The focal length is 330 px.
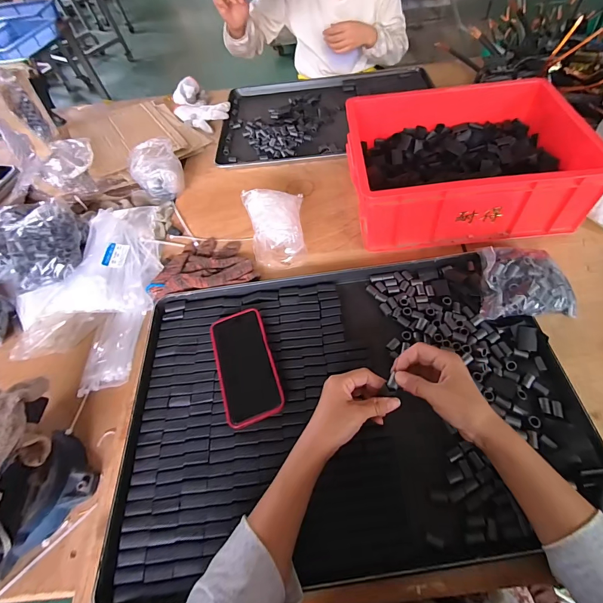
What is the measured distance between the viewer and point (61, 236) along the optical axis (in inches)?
25.54

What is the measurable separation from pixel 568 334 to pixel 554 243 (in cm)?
18.2

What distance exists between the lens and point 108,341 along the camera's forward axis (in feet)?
1.95

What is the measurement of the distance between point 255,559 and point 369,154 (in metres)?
0.70

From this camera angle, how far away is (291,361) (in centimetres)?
51.0

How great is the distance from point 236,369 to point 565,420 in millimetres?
438

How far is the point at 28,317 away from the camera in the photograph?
25.82 inches

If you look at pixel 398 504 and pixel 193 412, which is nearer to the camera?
pixel 398 504

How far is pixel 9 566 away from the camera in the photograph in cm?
46.7

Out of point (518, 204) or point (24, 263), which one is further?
point (24, 263)

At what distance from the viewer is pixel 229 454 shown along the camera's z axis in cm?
46.3

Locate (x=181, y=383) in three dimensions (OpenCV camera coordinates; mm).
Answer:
(-174, 117, 524)

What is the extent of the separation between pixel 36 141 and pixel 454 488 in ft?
3.17

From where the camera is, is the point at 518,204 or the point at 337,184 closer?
the point at 518,204

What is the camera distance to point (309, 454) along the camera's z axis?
15.43 inches

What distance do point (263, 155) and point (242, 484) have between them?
67.6cm

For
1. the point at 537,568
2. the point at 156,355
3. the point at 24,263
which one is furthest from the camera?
the point at 24,263

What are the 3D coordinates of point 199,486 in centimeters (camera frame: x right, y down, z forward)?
(-12.3, 22.5, 45.0)

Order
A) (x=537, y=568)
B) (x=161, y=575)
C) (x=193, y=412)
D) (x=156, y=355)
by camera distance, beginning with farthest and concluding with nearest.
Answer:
(x=156, y=355) > (x=193, y=412) > (x=161, y=575) > (x=537, y=568)

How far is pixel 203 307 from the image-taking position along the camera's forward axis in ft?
1.93

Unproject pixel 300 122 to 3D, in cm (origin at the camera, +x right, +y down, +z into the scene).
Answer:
(-0.3, -48.2, 84.8)

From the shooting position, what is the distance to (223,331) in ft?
1.72

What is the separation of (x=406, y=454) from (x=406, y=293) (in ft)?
0.77
